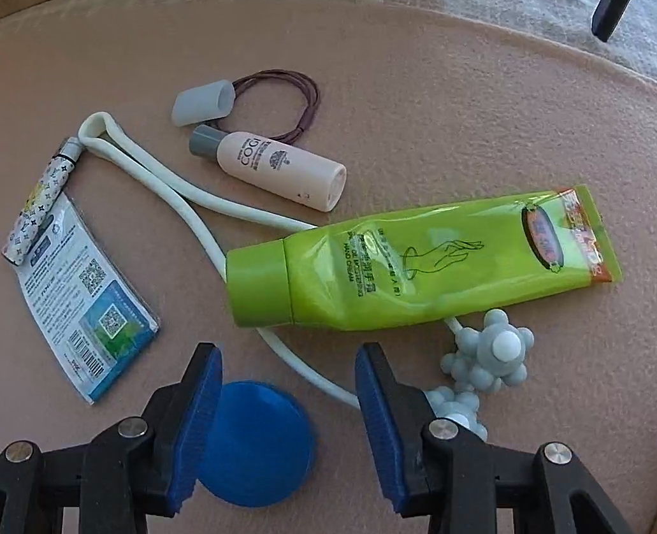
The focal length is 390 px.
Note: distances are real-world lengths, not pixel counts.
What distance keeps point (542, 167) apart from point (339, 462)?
14.9 centimetres

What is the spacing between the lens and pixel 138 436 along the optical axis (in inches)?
2.80

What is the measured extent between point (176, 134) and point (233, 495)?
17.1 centimetres

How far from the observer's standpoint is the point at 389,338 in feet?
0.48

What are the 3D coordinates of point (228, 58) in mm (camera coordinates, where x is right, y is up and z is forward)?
(-54, 117, 194)

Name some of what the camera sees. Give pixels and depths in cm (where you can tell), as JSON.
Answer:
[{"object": "brown hair band", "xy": [285, 97]}, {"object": "white looped cord", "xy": [157, 180]}, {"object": "clear cap", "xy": [202, 104]}, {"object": "blue round lid", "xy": [259, 454], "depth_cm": 12.9}]

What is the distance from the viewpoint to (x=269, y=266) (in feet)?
0.39

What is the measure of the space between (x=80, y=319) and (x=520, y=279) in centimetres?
19.0

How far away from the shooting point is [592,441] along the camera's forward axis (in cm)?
12.3

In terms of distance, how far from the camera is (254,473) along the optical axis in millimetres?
128

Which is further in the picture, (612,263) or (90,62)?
(90,62)

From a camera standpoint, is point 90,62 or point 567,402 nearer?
point 567,402

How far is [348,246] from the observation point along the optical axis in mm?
127

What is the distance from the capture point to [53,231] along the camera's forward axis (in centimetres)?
17.8

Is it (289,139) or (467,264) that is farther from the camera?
(289,139)

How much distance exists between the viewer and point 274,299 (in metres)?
0.12

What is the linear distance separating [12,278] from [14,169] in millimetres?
84

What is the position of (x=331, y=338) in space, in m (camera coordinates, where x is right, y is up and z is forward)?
(0.001, -0.027, 0.149)
